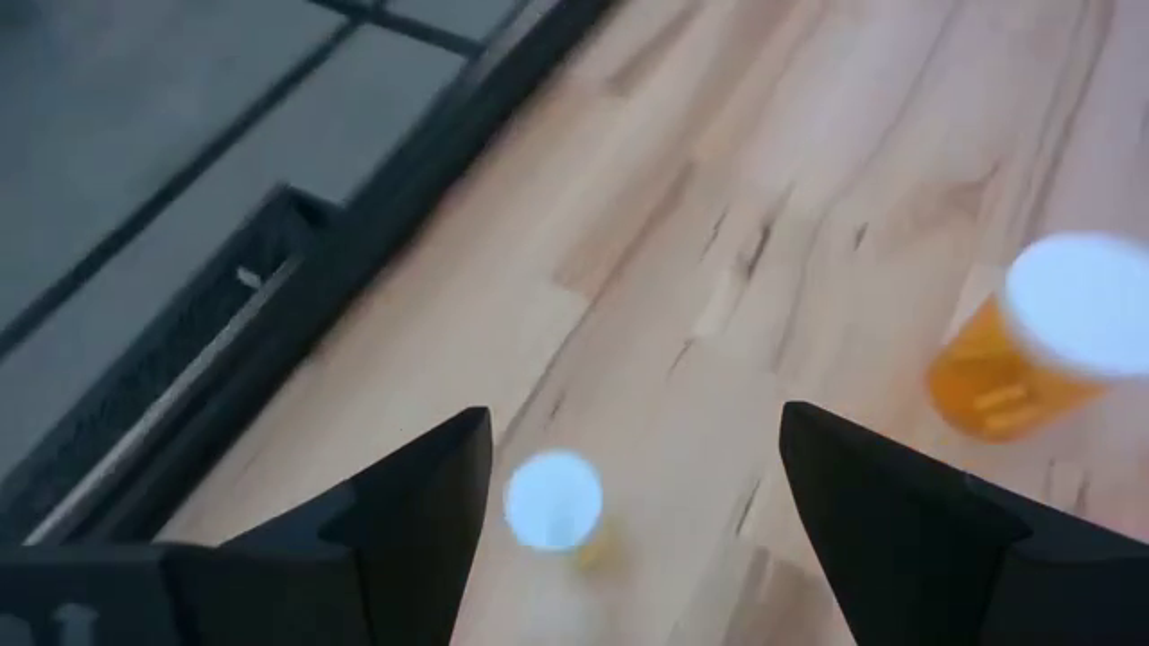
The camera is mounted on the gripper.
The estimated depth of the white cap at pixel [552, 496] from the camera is 0.154 m.
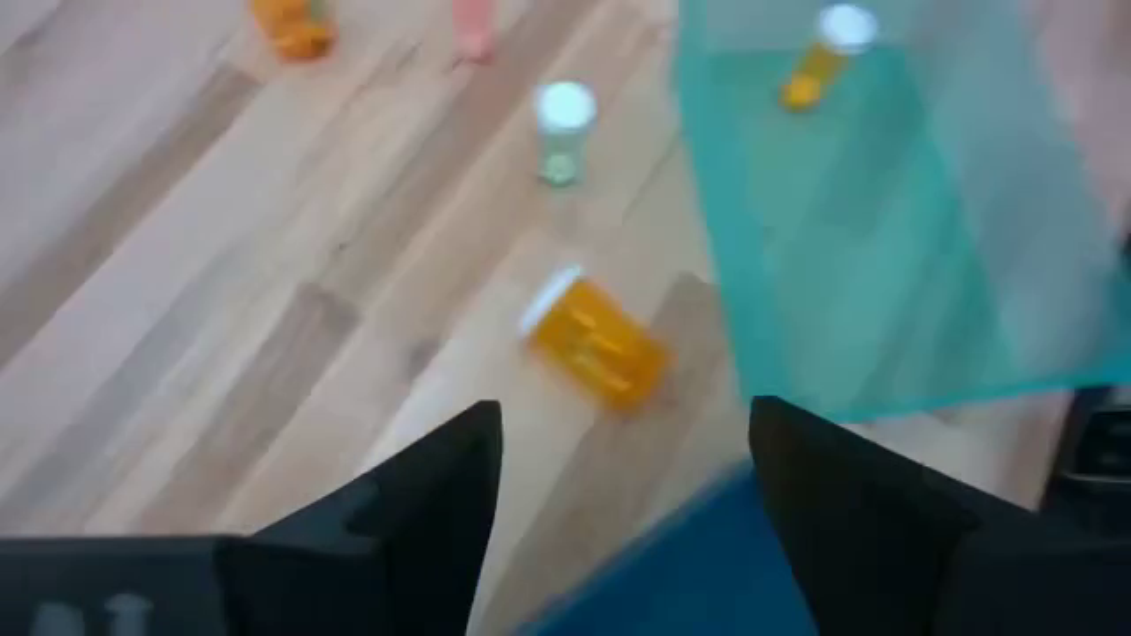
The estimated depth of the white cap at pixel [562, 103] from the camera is 0.280 m.
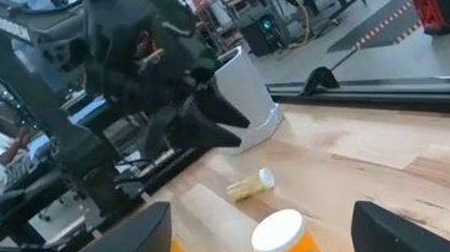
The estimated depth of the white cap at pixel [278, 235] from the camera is 0.311 m.
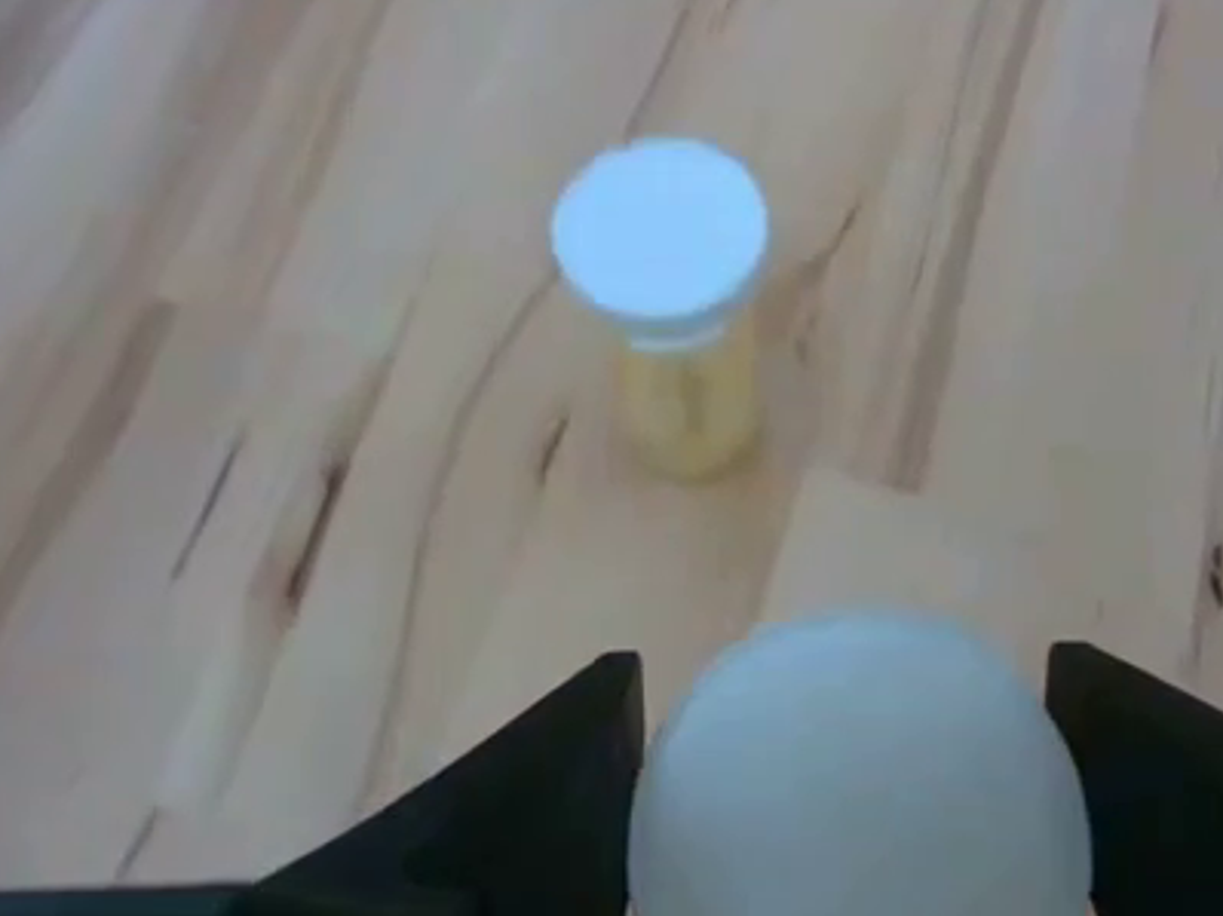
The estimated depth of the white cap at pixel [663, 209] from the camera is 0.122 m.
